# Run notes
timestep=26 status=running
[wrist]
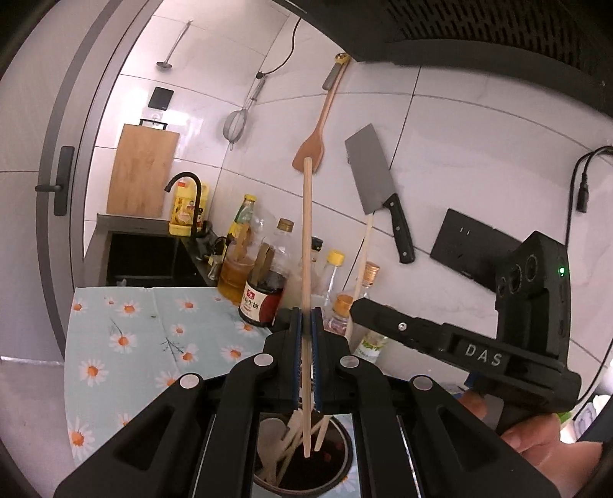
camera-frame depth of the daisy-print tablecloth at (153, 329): 39.1 centimetres
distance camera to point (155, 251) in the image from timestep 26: 83.3 centimetres
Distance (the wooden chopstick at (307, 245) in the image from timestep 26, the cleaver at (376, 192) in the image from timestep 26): 34.3 centimetres
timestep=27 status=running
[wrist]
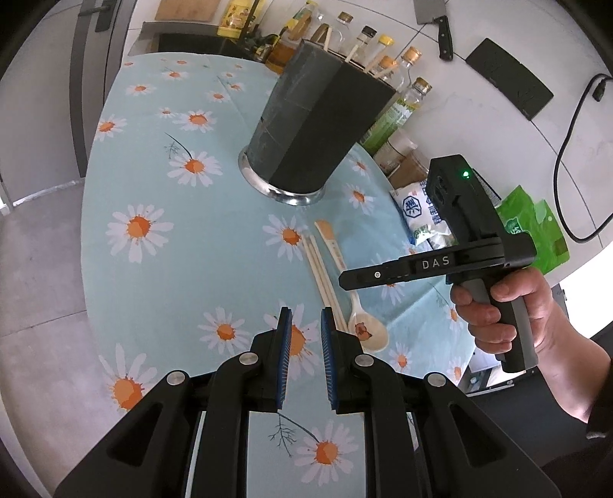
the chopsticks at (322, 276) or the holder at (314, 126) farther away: The chopsticks
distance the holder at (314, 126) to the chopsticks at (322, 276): 14.4 centimetres
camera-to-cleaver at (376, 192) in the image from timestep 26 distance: 42.8 centimetres
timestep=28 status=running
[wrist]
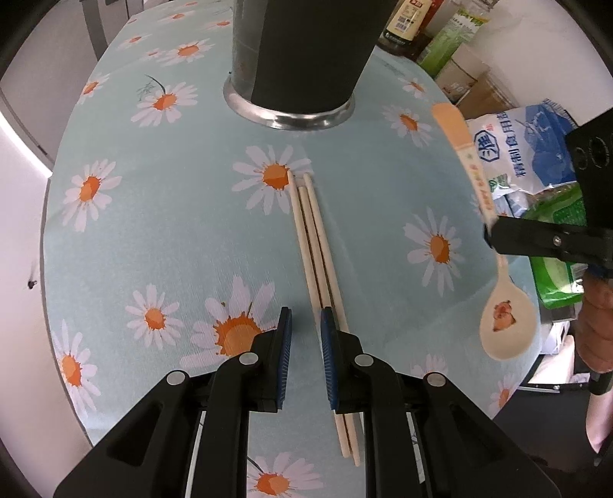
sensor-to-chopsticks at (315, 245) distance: 14.2 centimetres
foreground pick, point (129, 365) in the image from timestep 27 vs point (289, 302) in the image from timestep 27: Point (129, 365) in the image from timestep 27
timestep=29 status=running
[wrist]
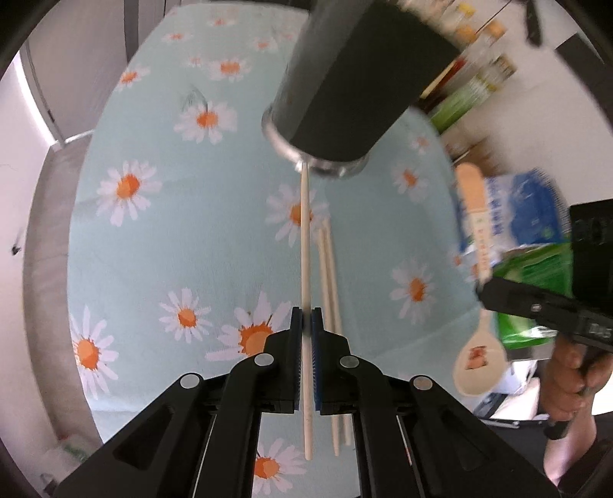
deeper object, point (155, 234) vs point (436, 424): Point (155, 234)
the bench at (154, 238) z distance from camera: 14.5 centimetres
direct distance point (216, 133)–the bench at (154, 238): 11.1 centimetres
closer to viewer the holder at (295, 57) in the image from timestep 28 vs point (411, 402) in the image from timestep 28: Point (411, 402) in the image from timestep 28
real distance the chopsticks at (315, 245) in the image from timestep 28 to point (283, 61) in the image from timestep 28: 12.2 centimetres
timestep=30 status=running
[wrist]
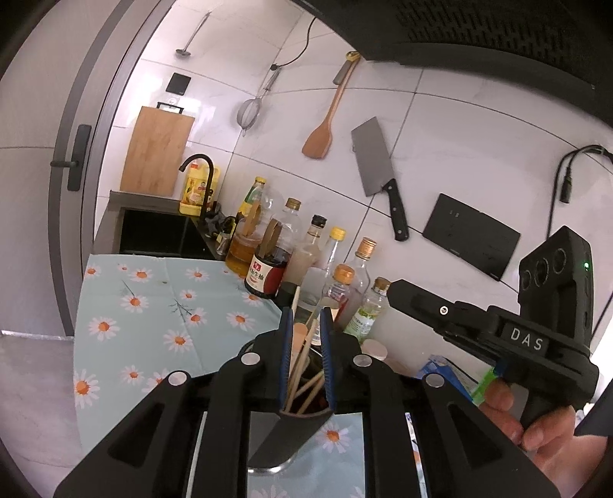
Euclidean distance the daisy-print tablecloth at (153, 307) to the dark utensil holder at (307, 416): 39.0 centimetres
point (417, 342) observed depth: 39.8 centimetres
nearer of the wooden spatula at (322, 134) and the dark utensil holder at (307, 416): The dark utensil holder
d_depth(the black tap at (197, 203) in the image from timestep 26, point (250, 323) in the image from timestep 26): 27.4 centimetres
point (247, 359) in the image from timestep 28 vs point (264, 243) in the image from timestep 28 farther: Point (264, 243) in the image from timestep 28
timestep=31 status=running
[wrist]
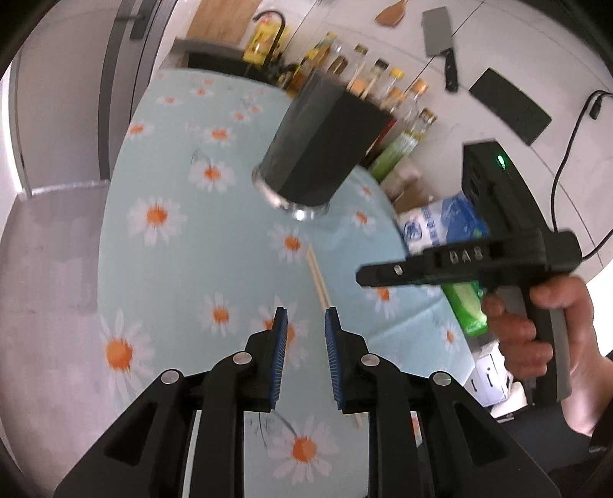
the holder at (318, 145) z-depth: 22.8 centimetres
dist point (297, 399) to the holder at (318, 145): 24.0 centimetres
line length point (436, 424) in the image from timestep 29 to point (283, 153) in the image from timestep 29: 21.6 centimetres
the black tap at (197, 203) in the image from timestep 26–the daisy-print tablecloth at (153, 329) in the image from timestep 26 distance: 56.7 centimetres
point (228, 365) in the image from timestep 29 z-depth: 14.2 centimetres
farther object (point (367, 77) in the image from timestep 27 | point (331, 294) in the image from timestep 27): Point (331, 294) in the image from timestep 27
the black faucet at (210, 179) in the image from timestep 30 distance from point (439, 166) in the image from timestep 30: 81.2 centimetres
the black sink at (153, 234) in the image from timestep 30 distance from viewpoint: 85.5 centimetres
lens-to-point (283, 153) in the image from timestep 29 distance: 19.9 centimetres
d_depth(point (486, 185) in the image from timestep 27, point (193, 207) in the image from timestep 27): 11.1 centimetres
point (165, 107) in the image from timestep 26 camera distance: 66.9 centimetres
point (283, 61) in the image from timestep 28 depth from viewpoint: 10.9 centimetres
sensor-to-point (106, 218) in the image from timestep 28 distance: 11.6 centimetres
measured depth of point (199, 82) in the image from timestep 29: 19.4 centimetres
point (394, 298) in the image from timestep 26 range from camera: 40.8 centimetres
